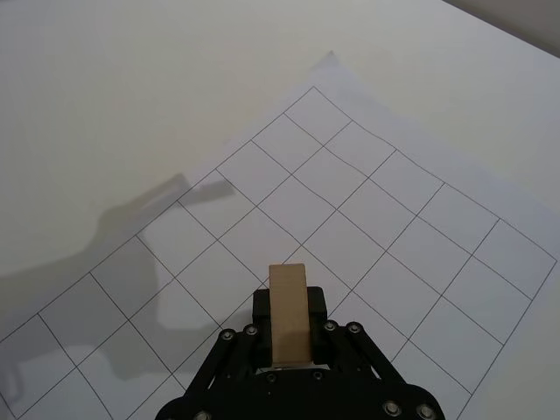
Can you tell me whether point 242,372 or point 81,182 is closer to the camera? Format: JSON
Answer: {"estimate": "point 242,372"}
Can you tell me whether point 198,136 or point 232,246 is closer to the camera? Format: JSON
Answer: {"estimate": "point 232,246"}
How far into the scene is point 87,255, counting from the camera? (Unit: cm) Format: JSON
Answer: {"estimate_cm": 21.8}
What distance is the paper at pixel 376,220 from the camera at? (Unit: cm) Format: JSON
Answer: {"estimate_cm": 22.2}
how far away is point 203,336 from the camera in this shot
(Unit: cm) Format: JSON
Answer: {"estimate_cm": 19.6}
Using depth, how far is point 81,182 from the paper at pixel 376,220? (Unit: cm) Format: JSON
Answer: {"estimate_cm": 20.4}
